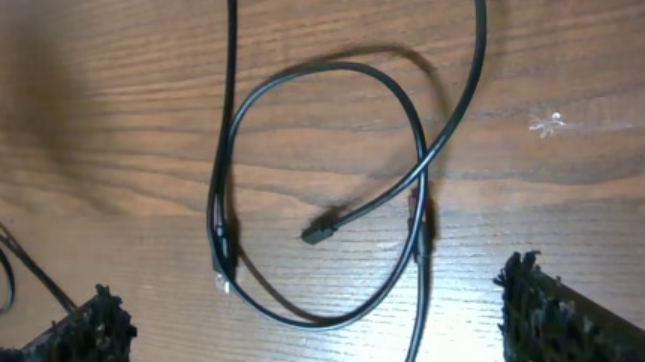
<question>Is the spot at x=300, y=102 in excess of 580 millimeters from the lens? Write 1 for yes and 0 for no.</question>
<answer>0</answer>
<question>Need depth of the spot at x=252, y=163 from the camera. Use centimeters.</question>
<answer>30.1 centimeters.</answer>
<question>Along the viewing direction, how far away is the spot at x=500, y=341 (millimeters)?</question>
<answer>88 millimeters.</answer>
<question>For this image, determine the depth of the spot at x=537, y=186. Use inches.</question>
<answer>9.3 inches.</answer>
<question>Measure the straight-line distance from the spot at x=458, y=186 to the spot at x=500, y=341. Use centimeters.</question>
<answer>17.1 centimeters.</answer>
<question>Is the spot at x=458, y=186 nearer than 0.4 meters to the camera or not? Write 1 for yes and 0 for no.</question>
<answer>1</answer>
